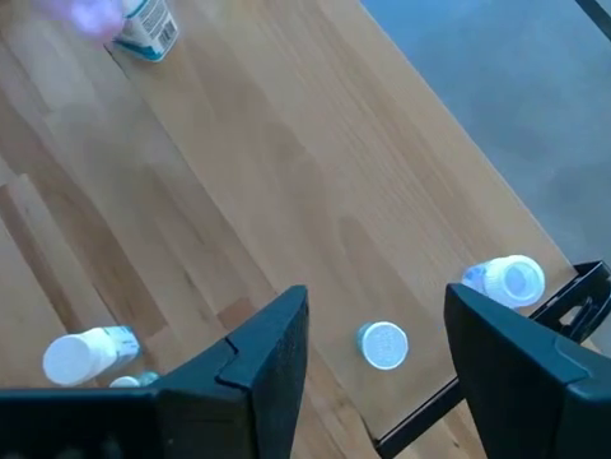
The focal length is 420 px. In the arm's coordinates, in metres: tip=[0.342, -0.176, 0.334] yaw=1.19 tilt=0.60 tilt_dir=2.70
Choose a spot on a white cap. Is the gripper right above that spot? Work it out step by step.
White cap: pixel (382, 337)
Where the gripper would land: (345, 322)
Gap right in the picture ≈ 0.018 m
Gap up in the picture ≈ -0.010 m
Picture right, in the arm's axes = (cos(yaw), sin(yaw)) = (cos(1.19), sin(1.19)) = (0.372, 0.928)
Picture up, in the arm's axes = (-sin(yaw), cos(yaw)) = (-0.928, 0.372)
Move = gap right × picture right + gap up × picture up = 0.018 × (0.372, 0.928) + (-0.010) × (-0.928, 0.372) = (0.016, 0.013) m
New position = tip + move = (0.342, -0.176) + (0.016, 0.013) = (0.358, -0.163) m
Length of the move = √(0.016² + 0.013²) = 0.021 m
Lined up (within 0.02 m)? 0.021 ≥ 0.02, so no
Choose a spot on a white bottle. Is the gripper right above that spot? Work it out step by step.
White bottle: pixel (507, 278)
Where the gripper would land: (345, 322)
Gap right in the picture ≈ 0.096 m
Gap up in the picture ≈ 0.026 m
Picture right, in the arm's axes = (cos(yaw), sin(yaw)) = (cos(1.19), sin(1.19)) = (0.372, 0.928)
Picture up, in the arm's axes = (-sin(yaw), cos(yaw)) = (-0.928, 0.372)
Move = gap right × picture right + gap up × picture up = 0.096 × (0.372, 0.928) + 0.026 × (-0.928, 0.372) = (0.012, 0.099) m
New position = tip + move = (0.342, -0.176) + (0.012, 0.099) = (0.354, -0.077) m
Length of the move = √(0.012² + 0.099²) = 0.100 m
Lined up (within 0.02 m)? 0.100 ≥ 0.02, so no
